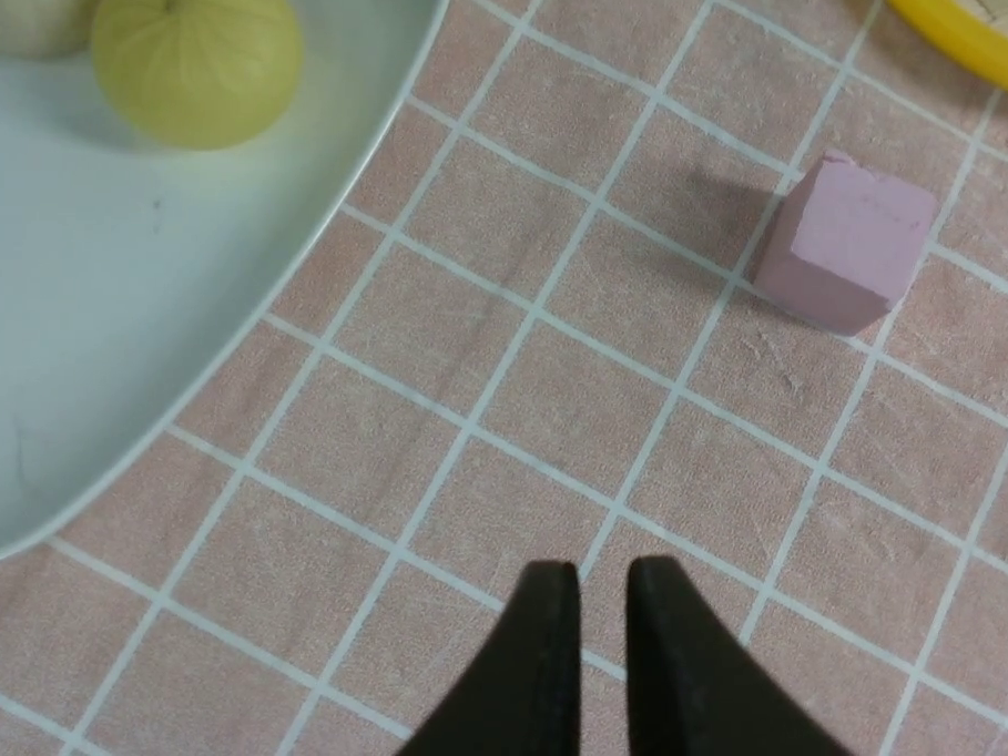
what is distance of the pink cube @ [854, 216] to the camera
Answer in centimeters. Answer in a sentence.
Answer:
Seen from the camera, the pink cube @ [854, 216] lies at a depth of 28.3 centimeters.
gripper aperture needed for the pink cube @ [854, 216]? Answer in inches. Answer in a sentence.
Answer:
From the image, the width of the pink cube @ [854, 216] is estimated at 1.7 inches.
